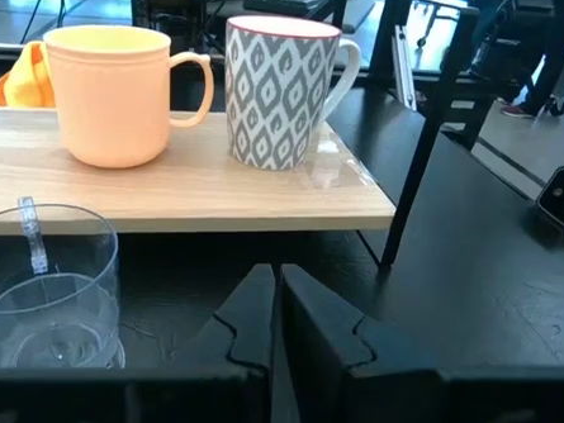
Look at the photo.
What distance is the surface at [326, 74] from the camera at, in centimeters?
30.4 centimeters.

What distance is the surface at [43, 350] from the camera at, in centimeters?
16.0 centimeters.

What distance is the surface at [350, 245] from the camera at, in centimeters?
35.0 centimeters.

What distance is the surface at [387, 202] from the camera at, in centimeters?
31.5 centimeters.

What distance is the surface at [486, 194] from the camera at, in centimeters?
45.7 centimeters.

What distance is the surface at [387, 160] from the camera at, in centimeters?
50.3 centimeters.

